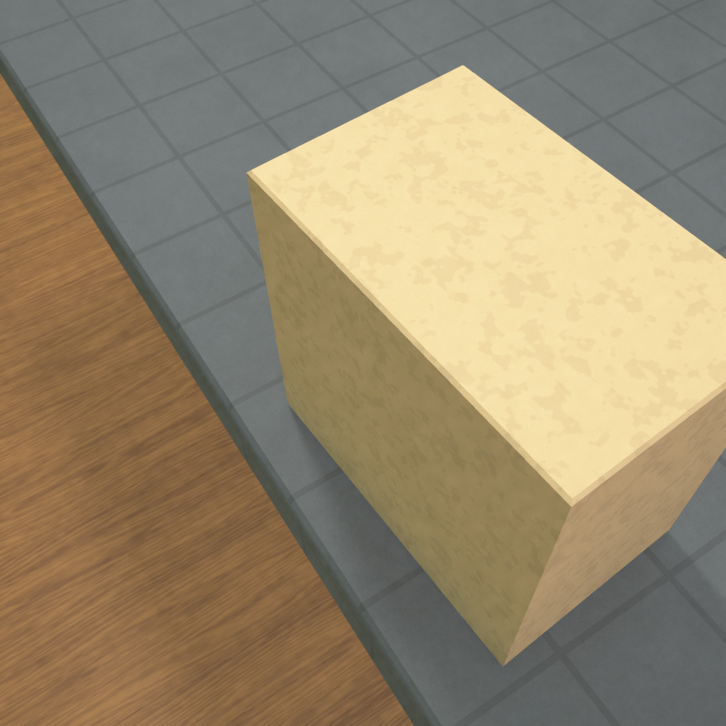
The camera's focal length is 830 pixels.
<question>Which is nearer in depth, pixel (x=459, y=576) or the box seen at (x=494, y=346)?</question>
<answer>The box seen at (x=494, y=346).</answer>
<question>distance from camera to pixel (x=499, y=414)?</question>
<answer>0.143 meters.</answer>
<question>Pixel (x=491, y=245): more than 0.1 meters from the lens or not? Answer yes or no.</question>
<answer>Yes.</answer>
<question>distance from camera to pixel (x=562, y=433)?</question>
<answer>0.140 meters.</answer>
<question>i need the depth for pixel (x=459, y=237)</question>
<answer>0.167 meters.</answer>
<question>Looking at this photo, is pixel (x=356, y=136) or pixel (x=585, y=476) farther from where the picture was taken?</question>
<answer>Pixel (x=356, y=136).</answer>
